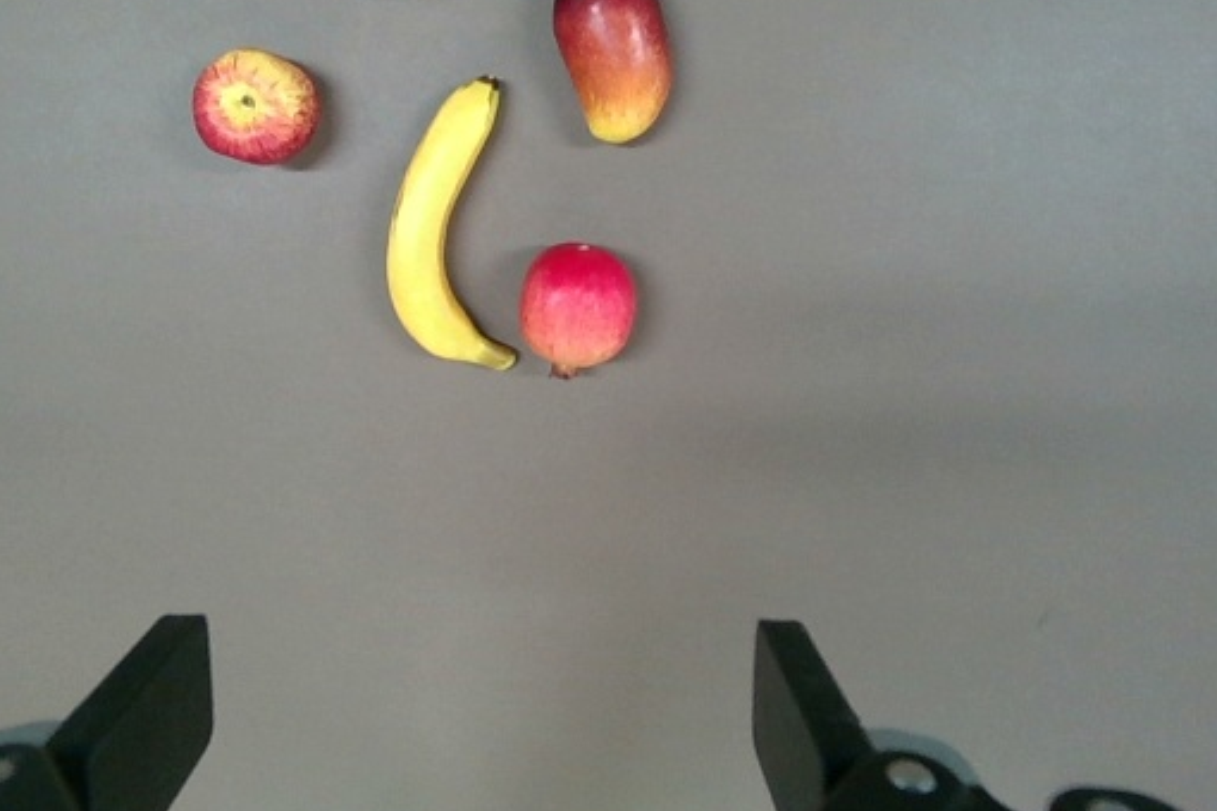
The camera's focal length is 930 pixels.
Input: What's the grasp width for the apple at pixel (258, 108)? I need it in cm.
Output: about 7.5 centimetres
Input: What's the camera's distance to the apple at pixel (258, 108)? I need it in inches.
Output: about 22.0 inches
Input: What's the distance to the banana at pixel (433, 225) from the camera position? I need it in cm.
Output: about 59.1 centimetres
